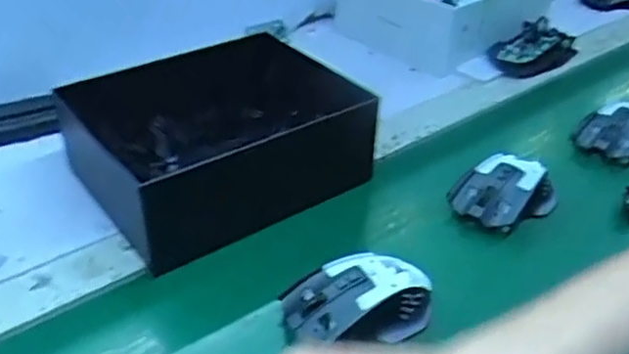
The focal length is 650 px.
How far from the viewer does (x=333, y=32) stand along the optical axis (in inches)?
33.99

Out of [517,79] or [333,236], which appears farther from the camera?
[517,79]

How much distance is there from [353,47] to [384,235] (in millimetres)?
376

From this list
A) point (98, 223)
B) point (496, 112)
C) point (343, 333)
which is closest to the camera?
point (343, 333)

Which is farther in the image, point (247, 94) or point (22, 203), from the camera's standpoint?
point (247, 94)

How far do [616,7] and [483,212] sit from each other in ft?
1.84

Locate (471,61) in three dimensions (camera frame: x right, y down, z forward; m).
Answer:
(0.189, -0.140, 0.788)

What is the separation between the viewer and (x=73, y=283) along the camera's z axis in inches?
19.26

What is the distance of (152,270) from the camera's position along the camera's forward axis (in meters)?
0.50

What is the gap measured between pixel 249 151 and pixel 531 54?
45.7 cm

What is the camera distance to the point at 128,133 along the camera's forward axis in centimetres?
59.9

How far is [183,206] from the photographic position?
19.25 inches

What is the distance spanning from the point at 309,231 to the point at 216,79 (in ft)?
0.62

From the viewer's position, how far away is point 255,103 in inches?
26.06

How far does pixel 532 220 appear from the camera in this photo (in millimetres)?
563

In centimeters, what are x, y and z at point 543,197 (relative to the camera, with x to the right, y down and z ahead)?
(20.4, 1.8, 58.2)

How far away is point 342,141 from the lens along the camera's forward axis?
549 mm

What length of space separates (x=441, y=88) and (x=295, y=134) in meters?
0.35

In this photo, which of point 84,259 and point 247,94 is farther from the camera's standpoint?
point 247,94

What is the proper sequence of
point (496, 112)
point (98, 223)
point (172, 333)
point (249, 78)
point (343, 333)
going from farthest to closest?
point (496, 112) → point (249, 78) → point (98, 223) → point (172, 333) → point (343, 333)

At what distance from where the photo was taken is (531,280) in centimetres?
57.3

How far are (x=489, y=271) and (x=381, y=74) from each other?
1.174ft

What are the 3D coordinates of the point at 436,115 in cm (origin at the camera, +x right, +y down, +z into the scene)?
(13.3, -6.6, 70.6)
